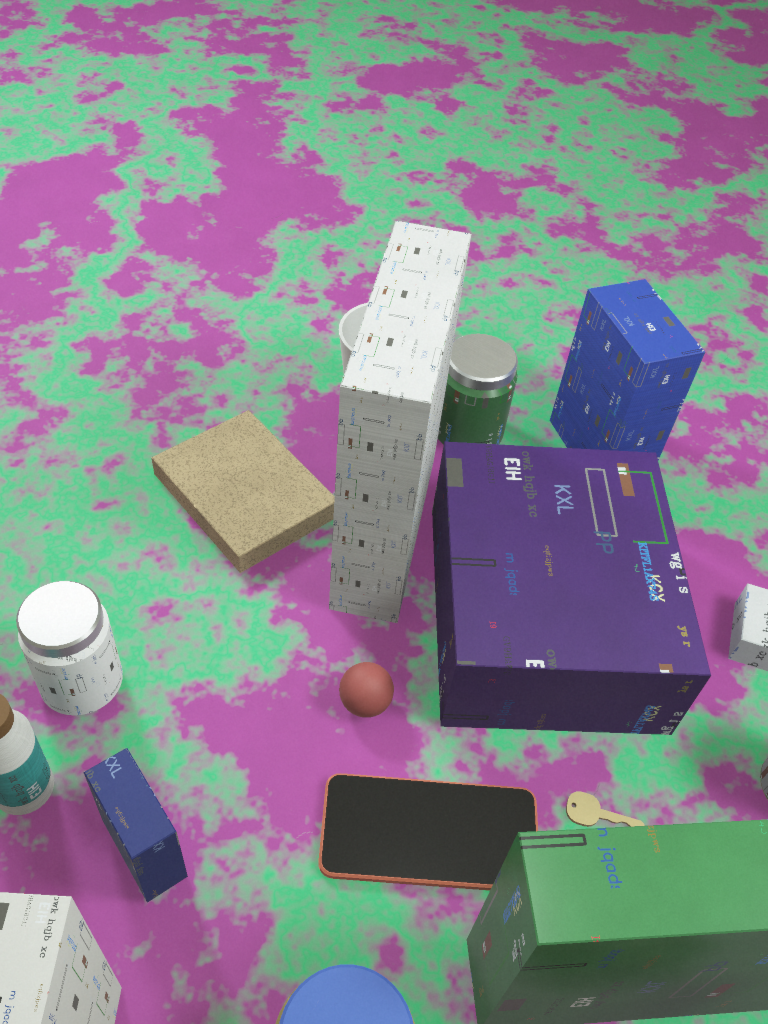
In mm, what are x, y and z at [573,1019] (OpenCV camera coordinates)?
(121, 324, 607)

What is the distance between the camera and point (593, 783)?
0.73m

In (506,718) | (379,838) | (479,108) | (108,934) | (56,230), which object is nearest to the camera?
(108,934)

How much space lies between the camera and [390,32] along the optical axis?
5.004ft

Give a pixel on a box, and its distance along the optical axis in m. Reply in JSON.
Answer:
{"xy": [625, 372], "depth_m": 0.822}

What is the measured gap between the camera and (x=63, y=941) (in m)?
0.47

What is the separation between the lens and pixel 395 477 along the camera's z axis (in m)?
0.67

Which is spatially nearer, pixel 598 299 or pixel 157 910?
pixel 157 910

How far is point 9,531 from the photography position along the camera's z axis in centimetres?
84.0

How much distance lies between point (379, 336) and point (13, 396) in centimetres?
47.3

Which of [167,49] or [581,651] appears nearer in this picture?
[581,651]

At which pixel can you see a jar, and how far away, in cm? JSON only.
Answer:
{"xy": [69, 647], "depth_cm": 66.1}

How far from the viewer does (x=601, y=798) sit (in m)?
0.72

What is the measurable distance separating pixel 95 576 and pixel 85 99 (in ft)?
2.71

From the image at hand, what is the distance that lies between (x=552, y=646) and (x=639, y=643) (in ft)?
0.22

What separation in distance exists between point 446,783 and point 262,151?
35.78 inches

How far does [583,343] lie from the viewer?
2.886ft

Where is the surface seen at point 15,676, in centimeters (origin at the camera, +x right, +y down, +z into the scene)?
(-29.1, 13.0, 75.0)

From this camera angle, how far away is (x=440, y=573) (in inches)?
31.43
